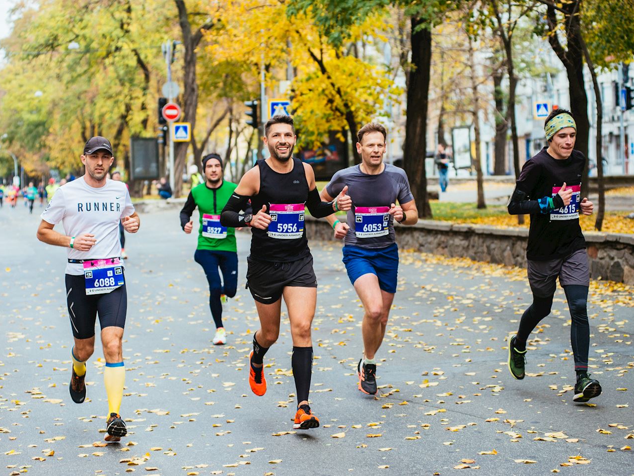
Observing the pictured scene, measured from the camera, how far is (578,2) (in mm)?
17168

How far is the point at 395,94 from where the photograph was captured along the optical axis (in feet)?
79.4

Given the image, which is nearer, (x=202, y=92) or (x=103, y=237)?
(x=103, y=237)

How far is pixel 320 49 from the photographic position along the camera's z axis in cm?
2425

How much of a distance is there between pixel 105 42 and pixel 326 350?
36.0m

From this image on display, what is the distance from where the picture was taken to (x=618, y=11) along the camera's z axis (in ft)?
59.4

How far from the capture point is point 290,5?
19.9 m

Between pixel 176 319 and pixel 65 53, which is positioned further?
pixel 65 53

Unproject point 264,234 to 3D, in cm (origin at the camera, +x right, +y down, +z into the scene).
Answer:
(-34, -2, 674)

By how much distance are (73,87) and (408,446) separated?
4852cm

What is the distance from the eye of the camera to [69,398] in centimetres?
782

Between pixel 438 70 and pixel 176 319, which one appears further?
pixel 438 70

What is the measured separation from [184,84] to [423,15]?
2554 cm

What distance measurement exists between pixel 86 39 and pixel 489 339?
3597 centimetres

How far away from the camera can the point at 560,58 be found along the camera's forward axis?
2020cm

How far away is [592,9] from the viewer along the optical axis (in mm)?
19639

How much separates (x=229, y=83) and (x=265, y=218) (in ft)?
136

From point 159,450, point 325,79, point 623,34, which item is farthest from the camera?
point 325,79

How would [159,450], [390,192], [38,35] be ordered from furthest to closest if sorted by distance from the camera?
1. [38,35]
2. [390,192]
3. [159,450]

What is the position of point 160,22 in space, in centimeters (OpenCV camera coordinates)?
(-650, -891, 4330)

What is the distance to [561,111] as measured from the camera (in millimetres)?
7278

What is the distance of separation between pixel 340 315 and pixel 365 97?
13302mm

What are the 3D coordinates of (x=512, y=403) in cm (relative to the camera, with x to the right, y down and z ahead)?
(132, 112, 706)
